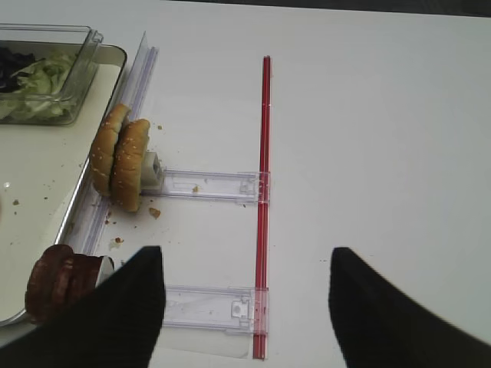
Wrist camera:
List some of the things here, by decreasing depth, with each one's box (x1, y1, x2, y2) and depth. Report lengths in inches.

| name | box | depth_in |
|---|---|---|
| green lettuce | [0, 51, 76, 121] | 18.2 |
| clear plastic container | [0, 24, 103, 125] | 17.7 |
| metal tray | [0, 45, 127, 327] | 15.9 |
| bread crumb | [149, 207, 161, 219] | 15.1 |
| brown round bun | [110, 119, 150, 212] | 13.2 |
| brown round bun | [89, 104, 130, 196] | 12.9 |
| red strip | [253, 56, 272, 360] | 12.4 |

